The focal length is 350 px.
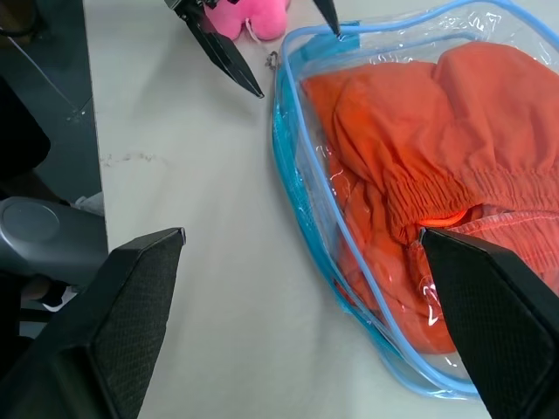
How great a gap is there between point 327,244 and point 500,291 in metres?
0.136

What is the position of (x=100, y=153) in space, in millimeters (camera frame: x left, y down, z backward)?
(139, -44, -273)

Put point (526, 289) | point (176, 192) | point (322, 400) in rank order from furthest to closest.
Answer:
point (176, 192), point (322, 400), point (526, 289)

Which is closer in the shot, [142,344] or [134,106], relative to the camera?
[142,344]

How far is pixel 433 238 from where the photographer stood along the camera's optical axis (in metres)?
0.097

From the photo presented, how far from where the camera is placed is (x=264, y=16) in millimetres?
301

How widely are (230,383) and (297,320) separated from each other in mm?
49

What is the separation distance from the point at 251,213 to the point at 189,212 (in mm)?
43

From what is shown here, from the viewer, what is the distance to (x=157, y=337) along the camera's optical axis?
0.266 feet

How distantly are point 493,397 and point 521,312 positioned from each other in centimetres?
2.1

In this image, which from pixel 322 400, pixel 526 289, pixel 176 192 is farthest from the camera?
pixel 176 192

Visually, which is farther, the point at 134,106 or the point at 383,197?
the point at 134,106

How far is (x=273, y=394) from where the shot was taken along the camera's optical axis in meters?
0.179

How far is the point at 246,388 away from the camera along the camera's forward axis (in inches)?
7.12

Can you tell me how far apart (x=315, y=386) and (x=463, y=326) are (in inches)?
4.73

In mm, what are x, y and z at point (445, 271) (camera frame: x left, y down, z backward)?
(-45, 17, -90)

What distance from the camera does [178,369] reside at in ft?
0.612

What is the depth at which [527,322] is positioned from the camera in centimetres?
6.1

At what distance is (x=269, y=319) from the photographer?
19.8cm

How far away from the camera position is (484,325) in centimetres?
7.3

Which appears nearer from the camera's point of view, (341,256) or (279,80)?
(341,256)

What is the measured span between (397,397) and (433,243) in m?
0.115

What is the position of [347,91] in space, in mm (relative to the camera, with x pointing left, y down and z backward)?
(-51, -82, -243)
